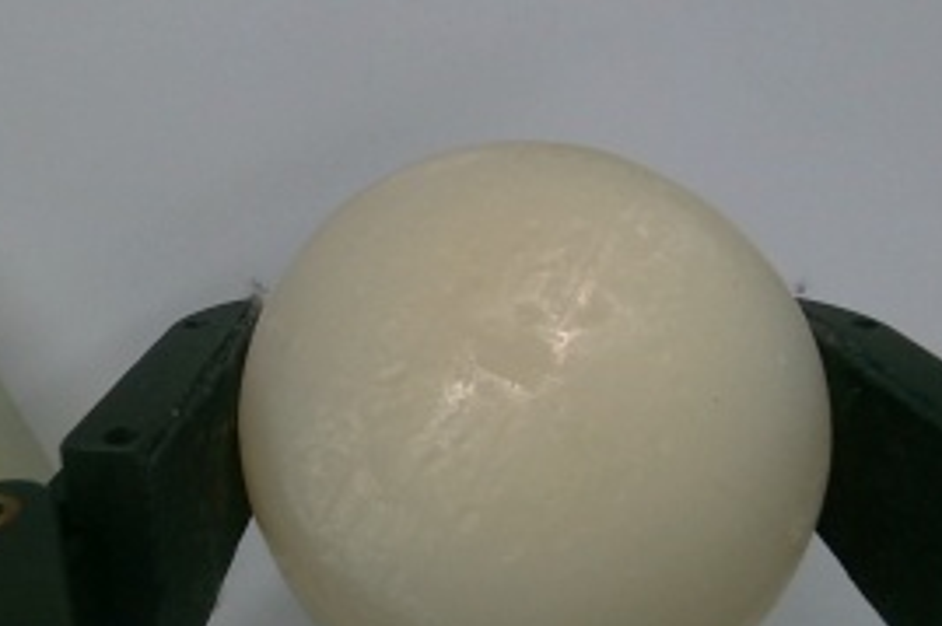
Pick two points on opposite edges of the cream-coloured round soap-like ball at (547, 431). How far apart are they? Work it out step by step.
True size ≈ 5.9 cm
Opposite edges: (243, 431), (828, 431)
Apparent size = 828 − 243 = 585 px
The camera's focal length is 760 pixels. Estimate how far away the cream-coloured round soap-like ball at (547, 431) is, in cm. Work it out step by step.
Depth = focal length × true size ÷ apparent size = 760 × 5.9 ÷ 585 = 7.7 cm
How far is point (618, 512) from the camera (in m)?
0.067
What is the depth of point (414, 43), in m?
0.229
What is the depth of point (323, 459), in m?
0.072
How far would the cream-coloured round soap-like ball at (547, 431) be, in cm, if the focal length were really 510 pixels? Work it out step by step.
Depth = focal length × true size ÷ apparent size = 510 × 5.9 ÷ 585 = 5.1 cm
